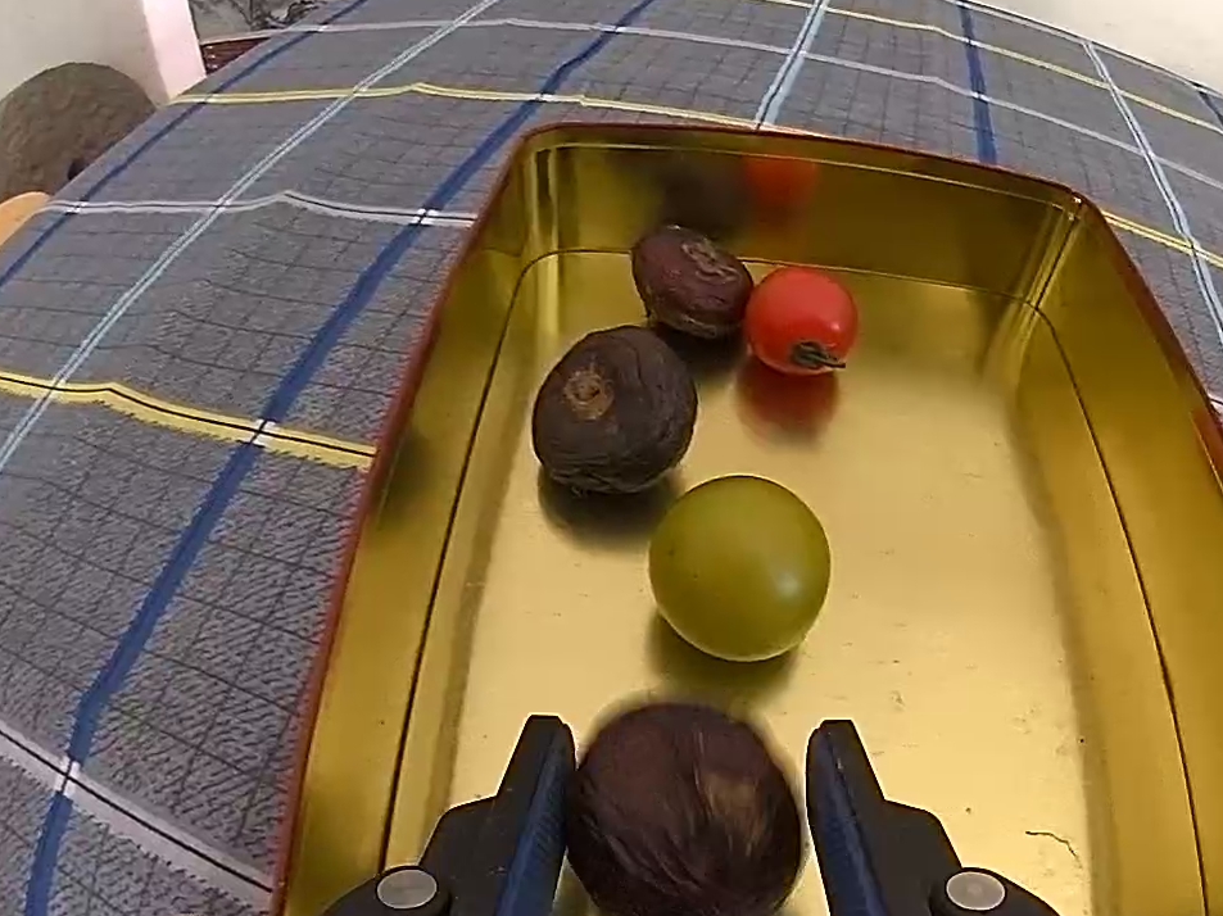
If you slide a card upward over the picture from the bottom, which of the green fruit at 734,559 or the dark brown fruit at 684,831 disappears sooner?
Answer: The dark brown fruit
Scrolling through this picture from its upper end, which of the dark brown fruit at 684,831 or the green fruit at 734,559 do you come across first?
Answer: The green fruit
